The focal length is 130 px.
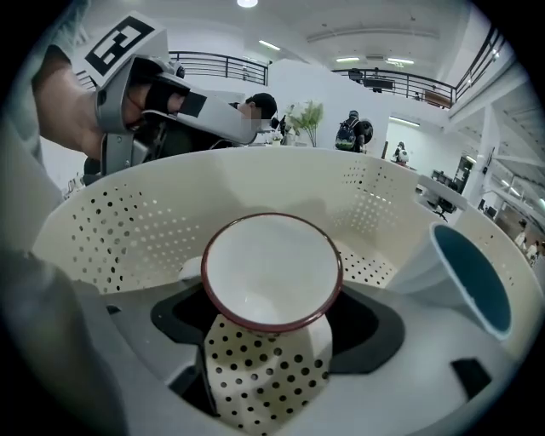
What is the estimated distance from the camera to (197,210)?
0.348ft

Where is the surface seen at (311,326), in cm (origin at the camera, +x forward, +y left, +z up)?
(10.3, -3.9, -11.1)

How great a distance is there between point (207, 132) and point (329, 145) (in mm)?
3663

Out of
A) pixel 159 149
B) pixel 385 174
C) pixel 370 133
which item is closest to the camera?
pixel 159 149

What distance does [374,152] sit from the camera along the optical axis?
2285 mm

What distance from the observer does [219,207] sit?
0.373 ft

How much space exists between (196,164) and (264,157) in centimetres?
5.7

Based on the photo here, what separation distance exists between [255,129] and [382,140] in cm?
350.7

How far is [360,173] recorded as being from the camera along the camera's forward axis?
166 mm

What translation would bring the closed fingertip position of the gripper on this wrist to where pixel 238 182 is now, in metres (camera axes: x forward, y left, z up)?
(0.003, 0.024, 0.083)

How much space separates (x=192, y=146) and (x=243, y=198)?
0.086 m

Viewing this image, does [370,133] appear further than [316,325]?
Yes

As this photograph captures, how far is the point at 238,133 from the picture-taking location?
0.106 meters

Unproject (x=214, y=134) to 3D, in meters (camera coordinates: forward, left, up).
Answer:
(0.100, 0.053, 0.074)

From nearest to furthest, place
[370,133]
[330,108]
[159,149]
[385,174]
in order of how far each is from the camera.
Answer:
[159,149] < [385,174] < [370,133] < [330,108]

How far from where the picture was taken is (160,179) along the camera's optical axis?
0.264 feet

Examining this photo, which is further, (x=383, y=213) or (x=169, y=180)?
(x=383, y=213)

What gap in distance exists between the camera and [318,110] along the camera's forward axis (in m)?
0.346

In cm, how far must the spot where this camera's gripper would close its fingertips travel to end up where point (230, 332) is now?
7.0

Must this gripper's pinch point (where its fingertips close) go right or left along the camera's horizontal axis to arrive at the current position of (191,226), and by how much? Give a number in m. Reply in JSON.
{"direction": "left", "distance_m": 0.070}

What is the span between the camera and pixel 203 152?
3.43 inches

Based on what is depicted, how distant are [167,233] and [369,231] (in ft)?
0.918

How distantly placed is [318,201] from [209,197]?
0.128 meters

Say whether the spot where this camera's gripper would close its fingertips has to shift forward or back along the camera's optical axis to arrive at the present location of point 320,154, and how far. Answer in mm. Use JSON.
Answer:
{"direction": "forward", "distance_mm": 22}

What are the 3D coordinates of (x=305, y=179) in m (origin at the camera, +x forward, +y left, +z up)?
(0.136, -0.036, 0.041)

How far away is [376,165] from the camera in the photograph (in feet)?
0.517

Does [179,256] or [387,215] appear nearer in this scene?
[179,256]
